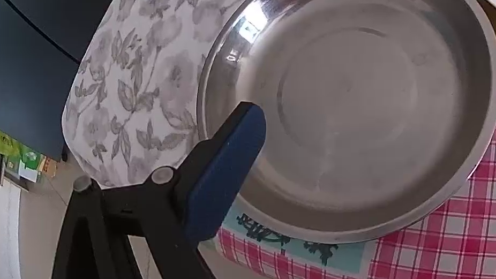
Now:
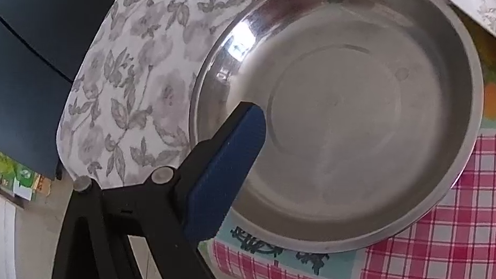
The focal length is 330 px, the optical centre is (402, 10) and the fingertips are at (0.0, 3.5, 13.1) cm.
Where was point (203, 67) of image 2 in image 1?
[213, 49]
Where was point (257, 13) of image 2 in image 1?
out of view
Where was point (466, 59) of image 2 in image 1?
[486, 45]
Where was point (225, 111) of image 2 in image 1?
[233, 96]
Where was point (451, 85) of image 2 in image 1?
[468, 72]
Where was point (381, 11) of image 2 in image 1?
out of view
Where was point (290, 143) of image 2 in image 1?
[301, 129]
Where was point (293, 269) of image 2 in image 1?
[301, 258]
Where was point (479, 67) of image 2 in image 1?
out of view
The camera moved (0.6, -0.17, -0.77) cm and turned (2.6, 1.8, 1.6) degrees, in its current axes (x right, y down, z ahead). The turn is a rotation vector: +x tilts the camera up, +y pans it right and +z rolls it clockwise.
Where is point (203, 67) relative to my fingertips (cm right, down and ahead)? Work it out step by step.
Match in image 1: (213, 49)
Lens distortion: too large to triangulate
Estimated depth ≈ 25.2 cm
Right of the camera ≈ -17.7 cm
Down from the camera ≈ 5.1 cm
From the fingertips = (right, down, depth) − fingertips = (-17.7, 5.1, 25.2) − (0.0, 3.5, 13.1) = (-17.7, 1.6, 12.1) cm
Between the fingers? no
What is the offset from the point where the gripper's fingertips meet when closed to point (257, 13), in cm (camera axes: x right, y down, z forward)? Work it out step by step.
Match in image 1: out of view, so can't triangulate
Estimated depth ≈ 29.0 cm
Right of the camera ≈ -13.6 cm
Down from the camera ≈ 0.3 cm
From the fingertips = (right, down, depth) − fingertips = (-13.6, 0.3, 29.0) − (0.0, 3.5, 13.1) = (-13.6, -3.2, 15.9) cm
Between the fingers? no
